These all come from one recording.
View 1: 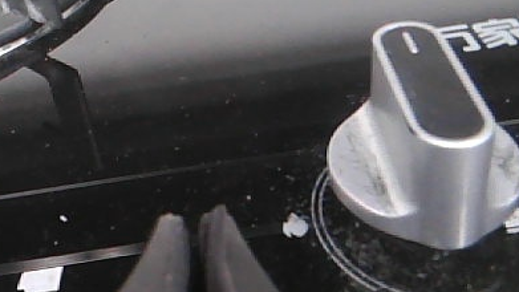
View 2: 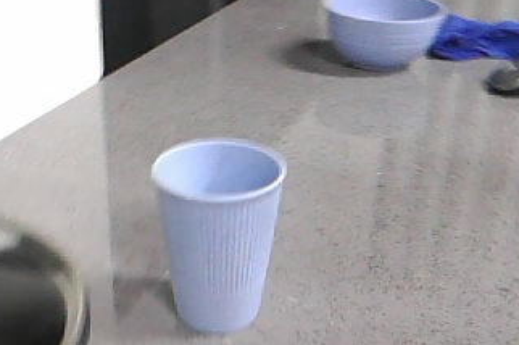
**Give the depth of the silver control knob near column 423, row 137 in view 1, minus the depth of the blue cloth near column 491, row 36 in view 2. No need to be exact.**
-37 in

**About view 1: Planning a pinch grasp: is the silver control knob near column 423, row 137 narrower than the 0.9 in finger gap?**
No

